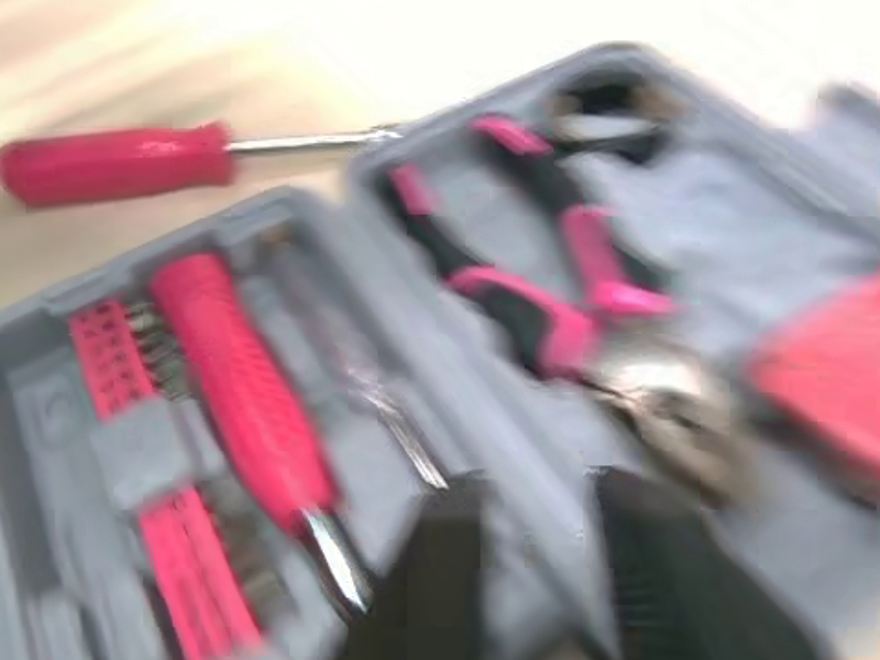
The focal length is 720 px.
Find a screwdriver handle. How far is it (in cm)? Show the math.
Location: (129, 164)
Edge pixels: (110, 133), (116, 199)
Apparent size = sqrt((116 - 110)^2 + (199 - 133)^2) = 66 px
Real size: about 2.3 cm
Distance from the camera = focal length * real size / apparent size = 720 * 2.3 / 66 = 25.1 cm
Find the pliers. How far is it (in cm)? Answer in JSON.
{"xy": [605, 343], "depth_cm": 18.9}
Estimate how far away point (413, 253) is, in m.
0.218
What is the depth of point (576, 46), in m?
0.296
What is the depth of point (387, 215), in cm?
23.1
